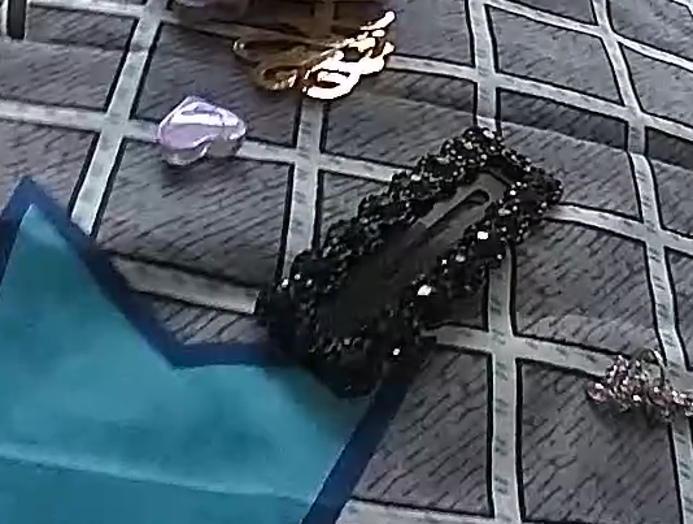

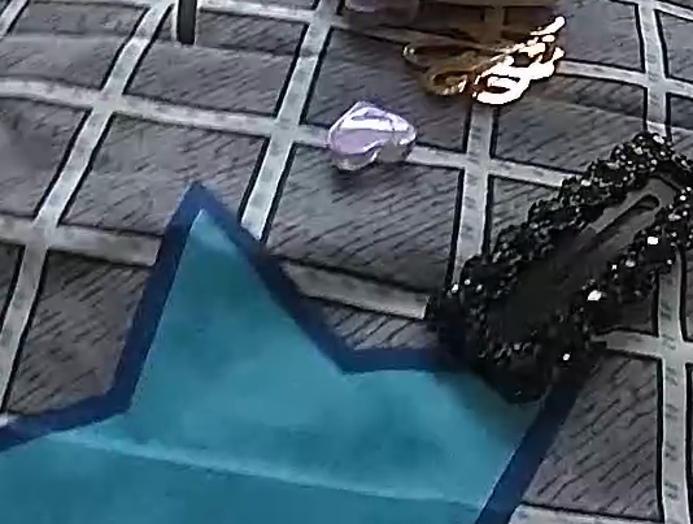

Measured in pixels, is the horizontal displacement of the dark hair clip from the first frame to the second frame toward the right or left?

Right

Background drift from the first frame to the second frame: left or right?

Right

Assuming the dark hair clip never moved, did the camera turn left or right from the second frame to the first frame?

Right

